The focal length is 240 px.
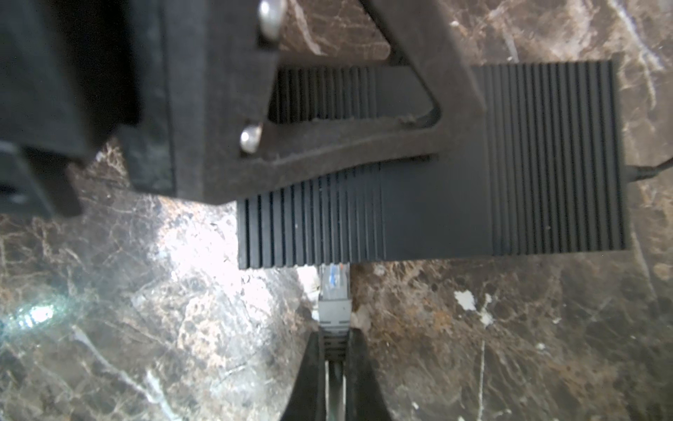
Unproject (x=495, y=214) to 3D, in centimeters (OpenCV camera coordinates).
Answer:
(5.7, 0.2, 8.4)

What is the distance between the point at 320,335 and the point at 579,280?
0.405ft

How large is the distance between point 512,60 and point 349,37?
0.079 m

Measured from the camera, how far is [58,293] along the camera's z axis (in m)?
0.105

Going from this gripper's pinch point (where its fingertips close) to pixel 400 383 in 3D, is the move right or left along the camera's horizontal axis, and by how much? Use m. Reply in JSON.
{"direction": "right", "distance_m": 0.030}

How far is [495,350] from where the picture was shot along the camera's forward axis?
0.357 ft

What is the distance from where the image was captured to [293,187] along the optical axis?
0.266ft

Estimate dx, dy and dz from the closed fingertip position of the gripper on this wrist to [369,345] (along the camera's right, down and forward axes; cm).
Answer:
(1.6, 0.8, 1.3)

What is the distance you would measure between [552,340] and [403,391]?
2.88 inches

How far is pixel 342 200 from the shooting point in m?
0.081

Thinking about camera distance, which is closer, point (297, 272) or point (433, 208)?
point (433, 208)

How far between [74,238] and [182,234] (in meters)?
0.048

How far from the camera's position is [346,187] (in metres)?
0.082

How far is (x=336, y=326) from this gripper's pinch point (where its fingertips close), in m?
0.007

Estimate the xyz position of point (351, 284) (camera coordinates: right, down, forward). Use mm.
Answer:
(7, 33, 108)

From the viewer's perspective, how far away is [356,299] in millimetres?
108

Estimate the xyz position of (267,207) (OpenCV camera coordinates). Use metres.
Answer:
(-0.023, 0.000, 0.079)

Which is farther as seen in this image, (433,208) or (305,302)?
(305,302)

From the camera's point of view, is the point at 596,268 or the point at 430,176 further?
the point at 596,268

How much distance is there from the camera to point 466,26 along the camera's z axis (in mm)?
113

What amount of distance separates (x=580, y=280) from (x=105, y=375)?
0.728 feet

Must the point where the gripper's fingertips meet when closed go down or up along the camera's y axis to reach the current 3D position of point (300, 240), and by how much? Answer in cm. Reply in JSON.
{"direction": "up", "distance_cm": 4.1}

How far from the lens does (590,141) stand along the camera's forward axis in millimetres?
86

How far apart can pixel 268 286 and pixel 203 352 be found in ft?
0.130

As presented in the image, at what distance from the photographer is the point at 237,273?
107mm
